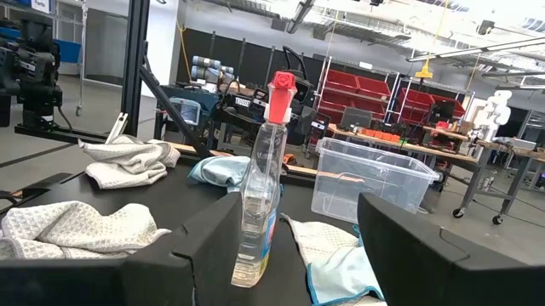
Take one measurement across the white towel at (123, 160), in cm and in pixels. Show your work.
Physical size ≈ 20.2 cm
Edges: (87, 166), (178, 153)
Size in the image = √((178 − 87)² + (166 − 153)²) = 92 px
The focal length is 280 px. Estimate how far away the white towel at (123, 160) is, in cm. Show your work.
Distance from the camera = focal length × physical size ÷ size in the image = 280 × 20.2 ÷ 92 = 61.5 cm
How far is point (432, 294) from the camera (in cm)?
6.3
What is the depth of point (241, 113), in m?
0.821
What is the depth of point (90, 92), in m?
5.337
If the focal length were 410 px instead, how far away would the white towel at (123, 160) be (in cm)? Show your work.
Distance from the camera = focal length × physical size ÷ size in the image = 410 × 20.2 ÷ 92 = 90.0 cm
